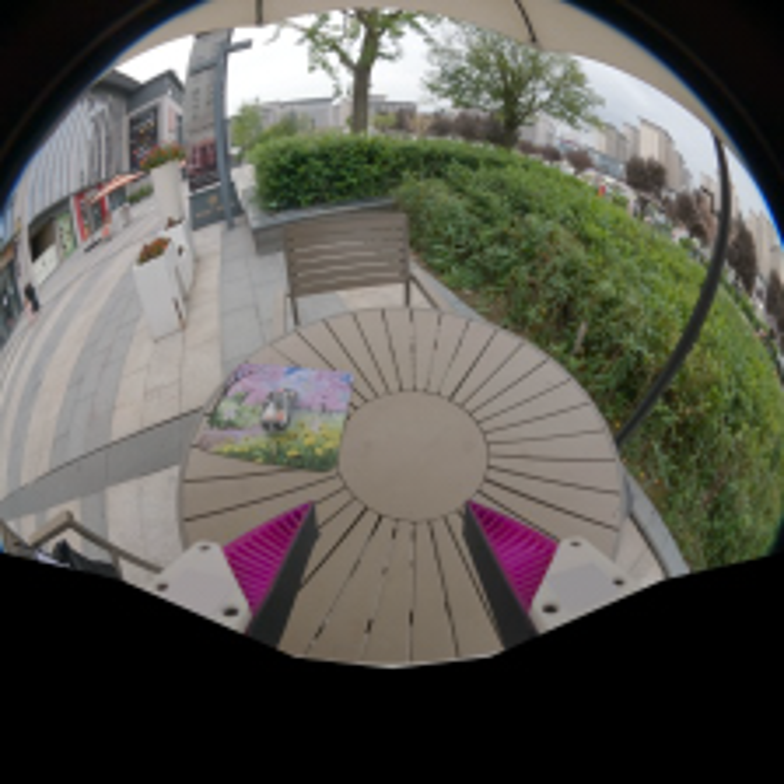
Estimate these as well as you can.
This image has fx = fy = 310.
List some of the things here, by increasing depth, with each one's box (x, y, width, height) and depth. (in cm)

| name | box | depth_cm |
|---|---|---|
| colorful floral picture | [200, 364, 154, 108] | 49.5 |
| brown slatted chair | [284, 210, 157, 116] | 110.2 |
| white planter | [133, 242, 53, 98] | 174.7 |
| white planter | [161, 220, 35, 74] | 220.7 |
| green hedge | [248, 133, 270, 77] | 256.6 |

